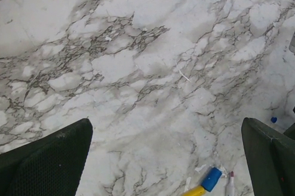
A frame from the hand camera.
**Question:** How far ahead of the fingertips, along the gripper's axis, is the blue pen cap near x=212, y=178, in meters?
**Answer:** 0.050

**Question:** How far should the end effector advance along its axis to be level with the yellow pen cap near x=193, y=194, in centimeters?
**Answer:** 3.3

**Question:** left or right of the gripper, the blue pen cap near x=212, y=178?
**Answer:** right

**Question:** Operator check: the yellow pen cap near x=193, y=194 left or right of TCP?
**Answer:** right

